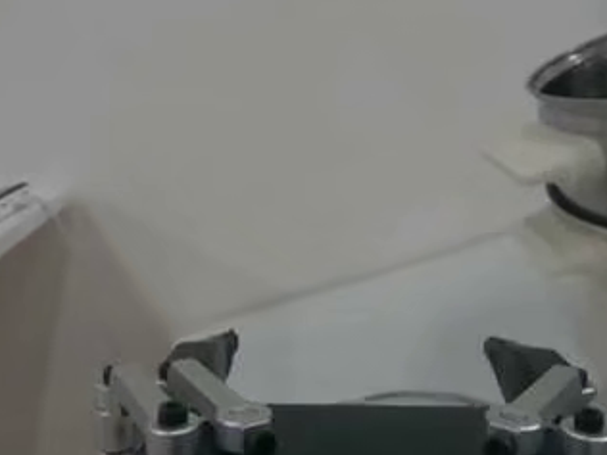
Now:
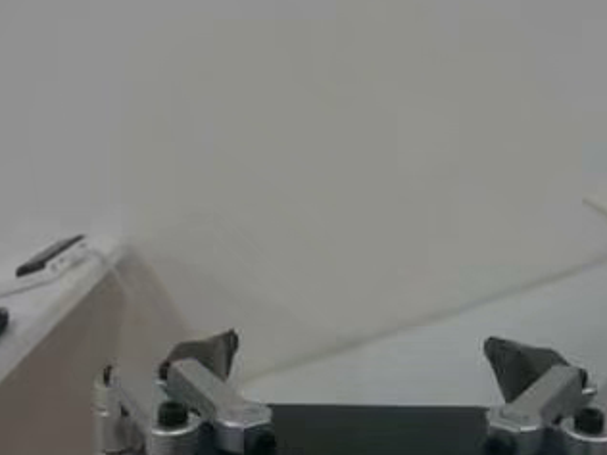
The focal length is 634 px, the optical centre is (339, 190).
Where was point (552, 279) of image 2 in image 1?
[480, 242]
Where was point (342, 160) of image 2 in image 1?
[283, 119]
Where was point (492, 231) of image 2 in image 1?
[425, 194]
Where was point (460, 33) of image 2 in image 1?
[399, 1]
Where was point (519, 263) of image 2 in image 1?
[450, 226]
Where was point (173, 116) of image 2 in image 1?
[119, 69]
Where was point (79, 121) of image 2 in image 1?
[25, 71]
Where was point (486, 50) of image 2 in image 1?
[425, 19]
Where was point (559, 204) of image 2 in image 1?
[490, 170]
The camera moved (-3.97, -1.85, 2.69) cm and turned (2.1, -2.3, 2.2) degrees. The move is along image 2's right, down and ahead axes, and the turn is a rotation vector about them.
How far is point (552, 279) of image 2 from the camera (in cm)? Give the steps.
In image 1: (480, 242)
Lens distortion: small
With the camera's turn undone = (480, 242) rotated by (-2.1, 2.3, -2.2) degrees = (510, 260)
Parallax in x = 510 - 552 = -42 px
Pixels from centre = 510 - 339 = 171 px
Depth = (focal length * move right - pixels from centre * move ahead) / parallax = (634 * (-3.97) - 171 * 2.69) / (-42) = (-2516.98 - 459.99) / (-42) = -2976.97 / (-42) = 70.9 cm
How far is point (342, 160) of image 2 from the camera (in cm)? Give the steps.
In image 1: (283, 119)
Lens distortion: small
With the camera's turn undone = (283, 119) rotated by (-2.1, 2.3, -2.2) degrees = (306, 144)
Parallax in x = 306 - 342 = -36 px
Pixels from centre = 306 - 339 = -33 px
Depth = (focal length * move right - pixels from centre * move ahead) / parallax = (634 * (-3.97) - (-33) * 2.69) / (-36) = (-2516.98 - (-88.77)) / (-36) = -2428.21 / (-36) = 67.5 cm
